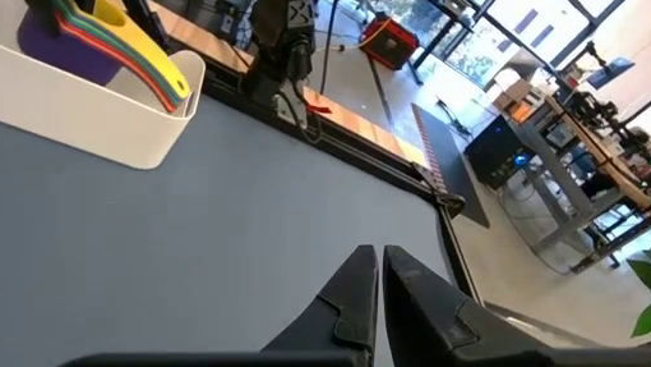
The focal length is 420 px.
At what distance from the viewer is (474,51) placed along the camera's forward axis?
4614 mm

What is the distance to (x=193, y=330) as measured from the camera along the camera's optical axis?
1.122 feet

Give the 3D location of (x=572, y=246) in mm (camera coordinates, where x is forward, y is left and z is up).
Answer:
(3512, -2166, -547)

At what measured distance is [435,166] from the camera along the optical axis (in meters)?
3.272

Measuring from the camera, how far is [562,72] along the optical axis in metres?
3.994

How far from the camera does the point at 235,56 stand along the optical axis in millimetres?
707

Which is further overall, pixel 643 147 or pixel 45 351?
pixel 643 147

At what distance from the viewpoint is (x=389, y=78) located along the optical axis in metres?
4.181

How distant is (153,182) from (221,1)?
2306 mm

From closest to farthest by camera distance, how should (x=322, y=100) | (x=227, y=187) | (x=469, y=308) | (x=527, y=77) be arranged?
(x=469, y=308)
(x=227, y=187)
(x=322, y=100)
(x=527, y=77)

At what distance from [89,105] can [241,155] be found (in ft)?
0.645

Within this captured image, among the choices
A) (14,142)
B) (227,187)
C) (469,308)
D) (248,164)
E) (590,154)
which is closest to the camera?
(469,308)

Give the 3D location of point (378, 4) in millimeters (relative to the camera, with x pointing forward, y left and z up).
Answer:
(4403, -560, 1869)

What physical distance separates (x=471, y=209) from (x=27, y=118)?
3.071 meters

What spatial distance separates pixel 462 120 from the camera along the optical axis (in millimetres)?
4351

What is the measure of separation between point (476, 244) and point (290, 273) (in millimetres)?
2551

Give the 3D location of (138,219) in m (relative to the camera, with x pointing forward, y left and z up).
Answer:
(0.388, 0.170, -0.033)

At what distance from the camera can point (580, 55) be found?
3883 millimetres

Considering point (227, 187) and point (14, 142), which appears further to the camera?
point (227, 187)

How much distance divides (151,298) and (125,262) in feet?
0.125

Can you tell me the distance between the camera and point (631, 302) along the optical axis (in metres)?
3.708

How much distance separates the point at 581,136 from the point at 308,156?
3278 mm

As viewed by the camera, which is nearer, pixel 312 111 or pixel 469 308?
pixel 469 308
